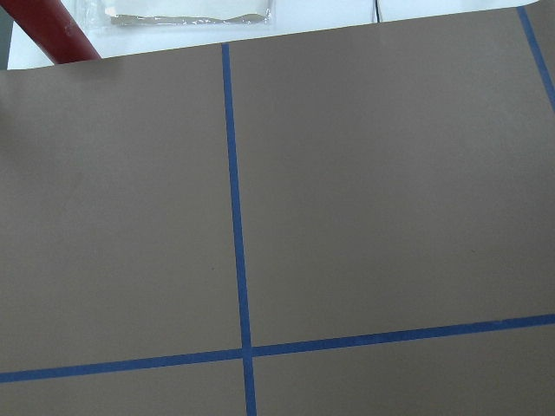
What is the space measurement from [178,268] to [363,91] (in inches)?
12.50

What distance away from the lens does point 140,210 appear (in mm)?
486

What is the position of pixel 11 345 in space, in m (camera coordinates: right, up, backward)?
(-0.297, -0.151, -0.447)

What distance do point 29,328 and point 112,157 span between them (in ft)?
0.722

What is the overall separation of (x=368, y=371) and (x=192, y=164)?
1.023 ft

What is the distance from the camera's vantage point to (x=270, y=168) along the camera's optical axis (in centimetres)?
49.2

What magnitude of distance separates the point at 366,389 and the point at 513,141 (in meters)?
0.336

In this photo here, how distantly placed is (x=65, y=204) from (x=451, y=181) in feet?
1.525

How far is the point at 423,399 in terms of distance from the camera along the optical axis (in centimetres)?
40.6

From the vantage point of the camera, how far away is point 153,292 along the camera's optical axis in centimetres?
45.5

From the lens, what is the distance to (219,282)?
17.87 inches

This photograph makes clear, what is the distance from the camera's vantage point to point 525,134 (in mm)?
485

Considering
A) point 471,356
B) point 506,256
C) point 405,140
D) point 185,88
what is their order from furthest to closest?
point 185,88
point 405,140
point 506,256
point 471,356

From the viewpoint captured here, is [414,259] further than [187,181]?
No

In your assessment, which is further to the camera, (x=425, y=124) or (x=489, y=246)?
(x=425, y=124)

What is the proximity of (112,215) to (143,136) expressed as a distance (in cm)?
10.9

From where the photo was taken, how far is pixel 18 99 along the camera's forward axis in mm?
544

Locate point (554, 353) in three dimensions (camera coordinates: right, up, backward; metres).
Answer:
(0.284, -0.147, -0.411)

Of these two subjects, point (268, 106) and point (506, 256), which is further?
point (268, 106)

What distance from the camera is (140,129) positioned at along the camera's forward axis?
0.519m

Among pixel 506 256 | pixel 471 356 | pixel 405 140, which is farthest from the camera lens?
pixel 405 140

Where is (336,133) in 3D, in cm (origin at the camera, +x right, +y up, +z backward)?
(7.3, 9.6, -50.1)

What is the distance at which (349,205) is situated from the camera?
47.2 centimetres
